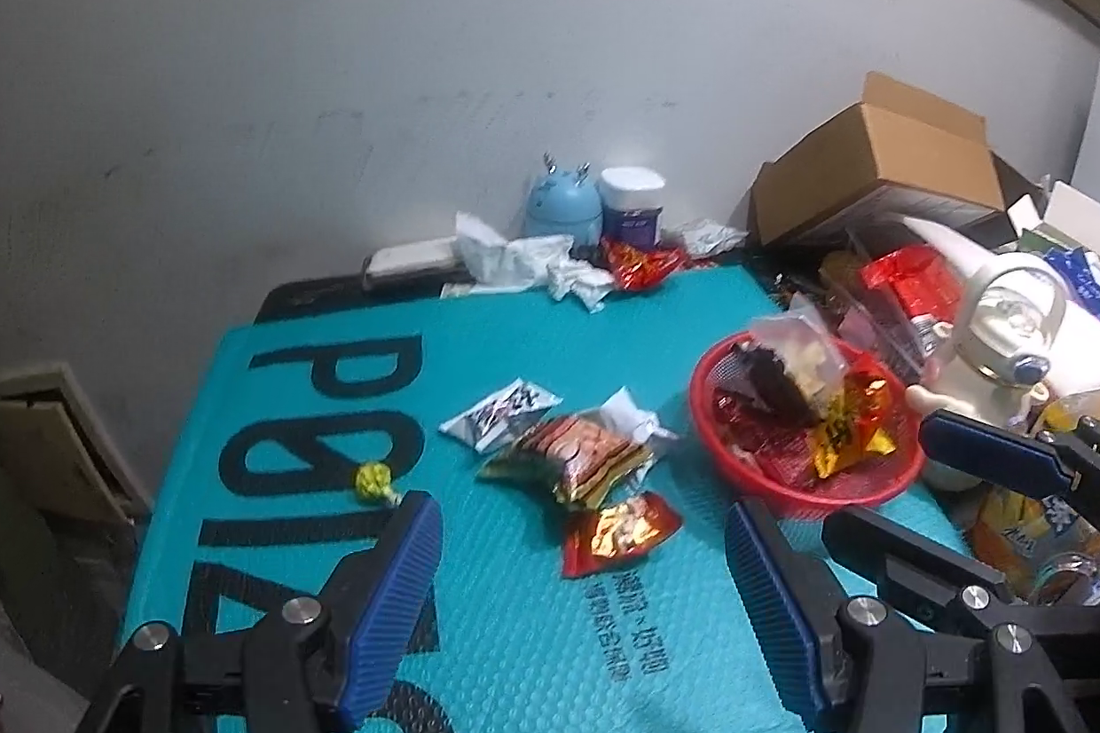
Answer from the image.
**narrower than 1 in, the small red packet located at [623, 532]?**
No.

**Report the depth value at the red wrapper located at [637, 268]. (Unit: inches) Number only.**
22

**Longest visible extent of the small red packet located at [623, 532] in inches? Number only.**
3

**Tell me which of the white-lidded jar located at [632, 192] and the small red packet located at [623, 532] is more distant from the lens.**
white-lidded jar

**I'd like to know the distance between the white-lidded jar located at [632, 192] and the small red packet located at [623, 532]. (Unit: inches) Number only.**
15

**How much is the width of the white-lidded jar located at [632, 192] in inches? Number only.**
3

